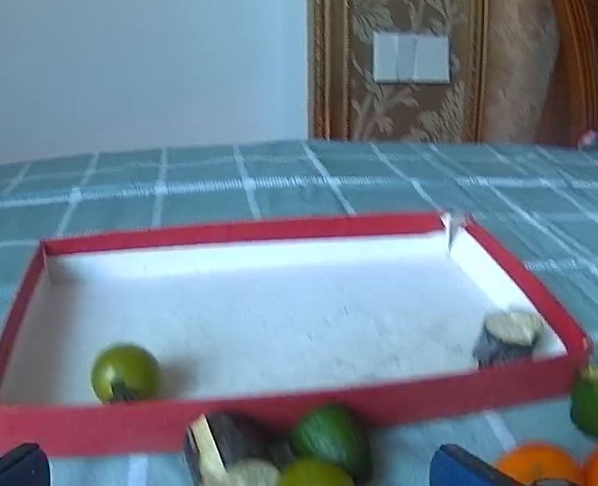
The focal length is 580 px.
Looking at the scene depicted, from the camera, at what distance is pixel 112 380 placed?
0.850 feet

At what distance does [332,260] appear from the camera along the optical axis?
43.5cm

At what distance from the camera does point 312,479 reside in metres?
0.205

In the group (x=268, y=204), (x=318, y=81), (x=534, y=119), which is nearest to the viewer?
(x=268, y=204)

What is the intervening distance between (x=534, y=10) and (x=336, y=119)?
2.072 ft

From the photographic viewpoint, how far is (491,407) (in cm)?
28.5

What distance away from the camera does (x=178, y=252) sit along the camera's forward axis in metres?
0.409

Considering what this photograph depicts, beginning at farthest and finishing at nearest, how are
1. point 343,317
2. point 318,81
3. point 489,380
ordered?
point 318,81, point 343,317, point 489,380

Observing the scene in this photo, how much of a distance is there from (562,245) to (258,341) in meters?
0.321

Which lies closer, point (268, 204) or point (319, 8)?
point (268, 204)

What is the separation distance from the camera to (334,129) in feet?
3.334

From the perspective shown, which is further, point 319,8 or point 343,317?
point 319,8

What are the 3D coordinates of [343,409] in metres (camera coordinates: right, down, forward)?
(0.020, 0.073, 0.248)

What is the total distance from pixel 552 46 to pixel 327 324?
123.3 centimetres

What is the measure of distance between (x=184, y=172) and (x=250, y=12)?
1.368ft

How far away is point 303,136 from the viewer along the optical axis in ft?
3.446

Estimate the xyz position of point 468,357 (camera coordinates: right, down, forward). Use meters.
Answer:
(0.103, 0.067, 0.334)

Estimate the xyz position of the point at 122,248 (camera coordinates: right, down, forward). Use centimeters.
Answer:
(-12.6, 0.2, 40.1)

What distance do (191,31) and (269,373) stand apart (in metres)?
0.747

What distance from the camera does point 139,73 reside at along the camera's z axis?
0.900 metres

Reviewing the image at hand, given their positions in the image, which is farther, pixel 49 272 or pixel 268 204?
pixel 268 204

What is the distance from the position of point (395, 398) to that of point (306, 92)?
838mm

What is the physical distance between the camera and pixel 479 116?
1167 mm
